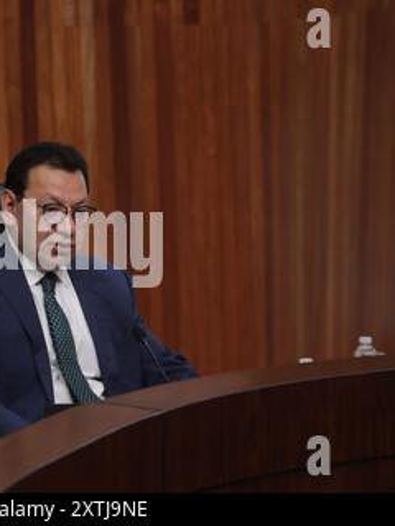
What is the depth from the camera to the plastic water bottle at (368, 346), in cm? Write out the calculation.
Opposite edges: (353, 352), (384, 352)
Physical size across the line of sight ≈ 12.0 cm
Size in pixels = 384 − 353 = 31 px
Focal length ≈ 2470 px
Depth = focal length × physical size ÷ size in pixels = 2470 × 12.0 ÷ 31 = 956.1 cm
